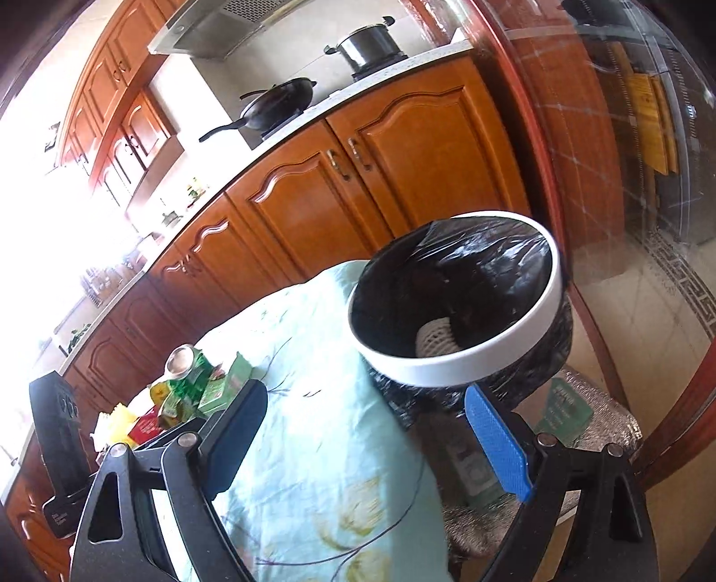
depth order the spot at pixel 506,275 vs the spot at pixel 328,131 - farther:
spot at pixel 328,131
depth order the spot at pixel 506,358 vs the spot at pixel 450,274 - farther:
spot at pixel 450,274
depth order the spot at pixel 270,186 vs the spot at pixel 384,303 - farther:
spot at pixel 270,186
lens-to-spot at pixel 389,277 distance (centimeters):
31
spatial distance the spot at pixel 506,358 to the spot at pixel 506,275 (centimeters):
12
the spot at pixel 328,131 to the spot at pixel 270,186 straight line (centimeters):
27
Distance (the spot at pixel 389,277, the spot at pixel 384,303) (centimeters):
3
